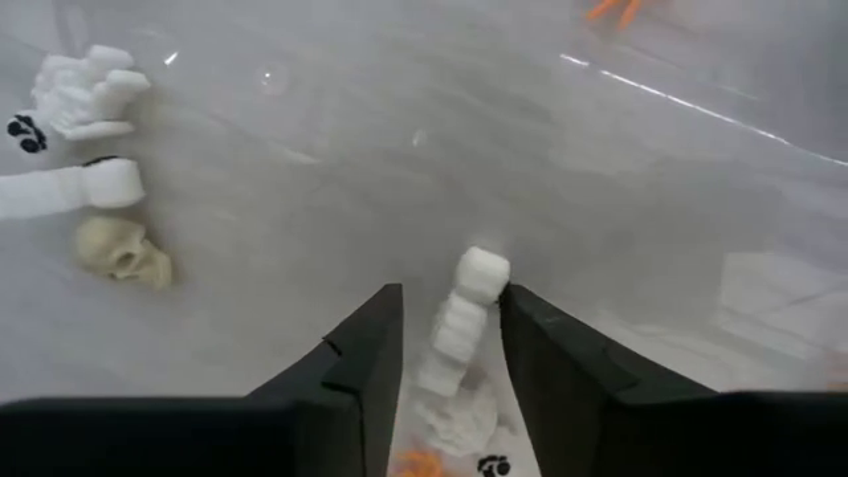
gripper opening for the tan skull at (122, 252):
0.016 meters
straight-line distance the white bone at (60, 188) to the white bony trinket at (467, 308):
0.101 meters
